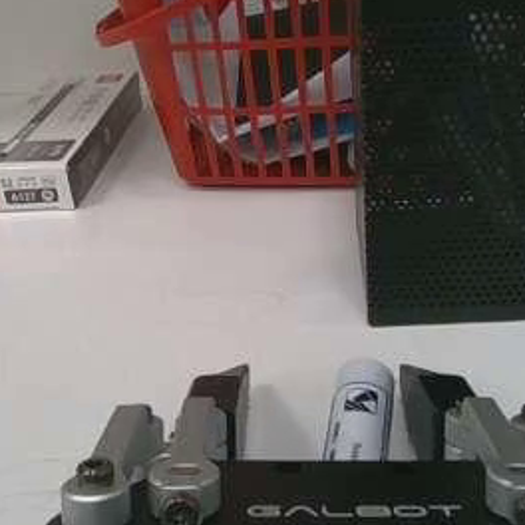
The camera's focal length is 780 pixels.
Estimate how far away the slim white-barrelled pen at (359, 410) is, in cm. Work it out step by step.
Physical size ≈ 1.6 cm
Edges: (331, 408), (392, 414)
Size in pixels = √((392 − 331)² + (414 − 408)²) = 61 px
Distance from the camera = focal length × physical size ÷ size in pixels = 780 × 1.6 ÷ 61 = 20.5 cm
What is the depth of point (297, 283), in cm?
28.4
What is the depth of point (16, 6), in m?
0.500
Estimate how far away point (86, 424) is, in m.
0.224
